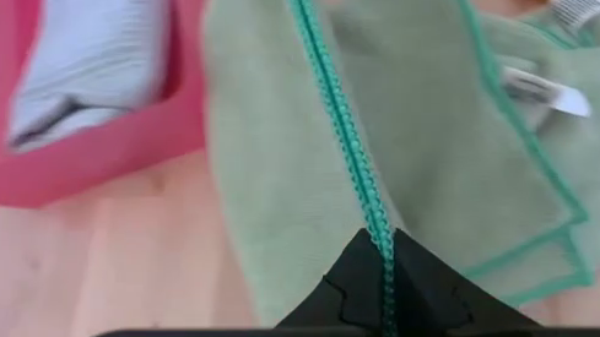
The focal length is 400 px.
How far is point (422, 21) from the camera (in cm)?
22.1
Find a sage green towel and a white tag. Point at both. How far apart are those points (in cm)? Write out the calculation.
Sage green towel: at (482, 199), depth ~ 20.1 cm
White tag: at (531, 90), depth ~ 20.6 cm
Gap in the image plane ~ 6.3 cm
Depth gap = 20.6 - 20.1 = 0.5 cm
Total distance = sqrt(gap in the image plane**2 + depth gap**2) = sqrt(6.3**2 + 0.5**2) = 6.3 cm
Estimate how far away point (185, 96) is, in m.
0.218
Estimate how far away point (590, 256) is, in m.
0.213
